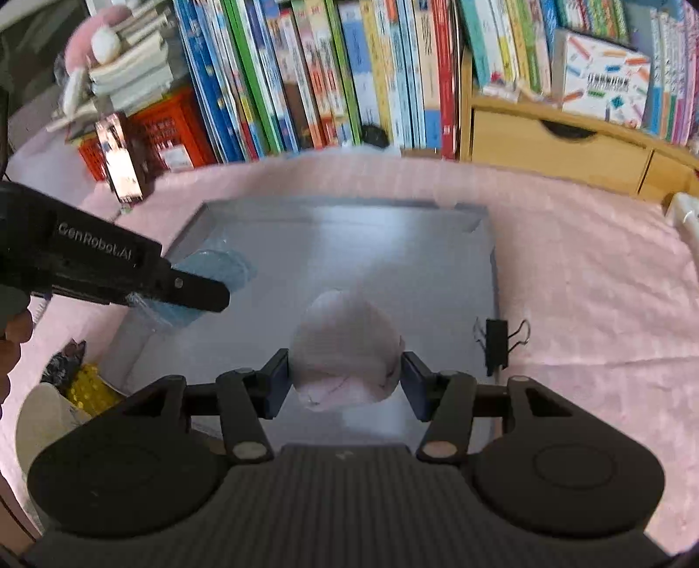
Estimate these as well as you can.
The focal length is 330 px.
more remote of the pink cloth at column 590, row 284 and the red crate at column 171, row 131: The red crate
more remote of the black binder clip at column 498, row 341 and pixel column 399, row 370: The black binder clip at column 498, row 341
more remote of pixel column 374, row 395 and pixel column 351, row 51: Pixel column 351, row 51
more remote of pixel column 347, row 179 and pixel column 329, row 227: Pixel column 347, row 179
